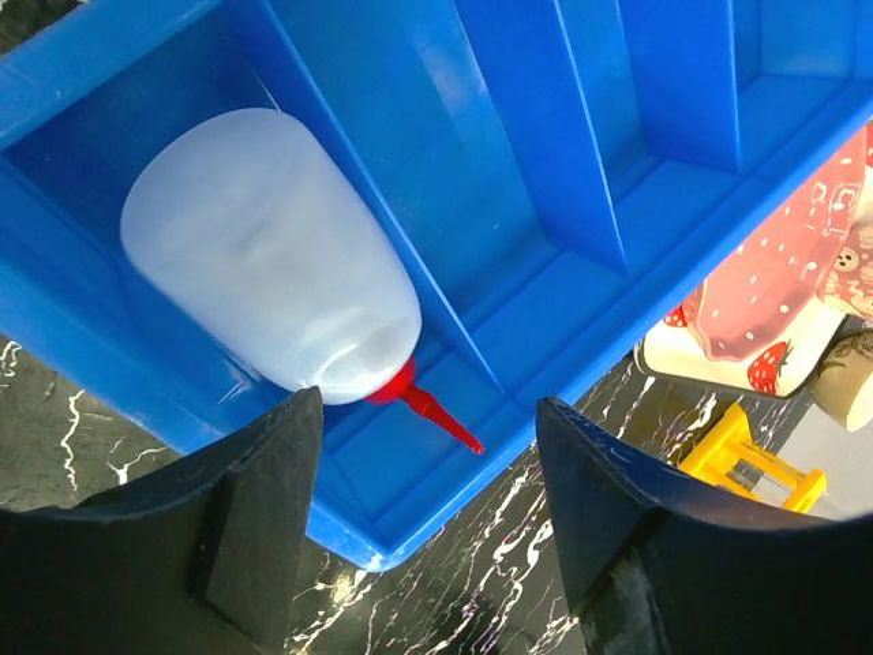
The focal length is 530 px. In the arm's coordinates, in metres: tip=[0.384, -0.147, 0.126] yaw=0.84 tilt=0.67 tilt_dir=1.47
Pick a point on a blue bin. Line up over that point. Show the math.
Blue bin: pixel (559, 160)
Where the gripper would land: (366, 339)
Error right in the picture ~ 0.107 m
Error up in the picture ~ 0.045 m
Picture right, in the arm's axes = (cos(yaw), sin(yaw)) = (cos(0.84), sin(0.84)) = (0.667, 0.745)
Picture up, in the arm's axes = (-sin(yaw), cos(yaw)) = (-0.745, 0.667)
Move = error right * picture right + error up * picture up = 0.107 * (0.667, 0.745) + 0.045 * (-0.745, 0.667) = (0.038, 0.110) m
New position = tip + move = (0.384, -0.147) + (0.038, 0.110) = (0.422, -0.037) m
Distance to move = sqrt(0.038**2 + 0.110**2) = 0.116 m
Lined up to begin with (within 0.02 m)? 0.116 >= 0.02, so no
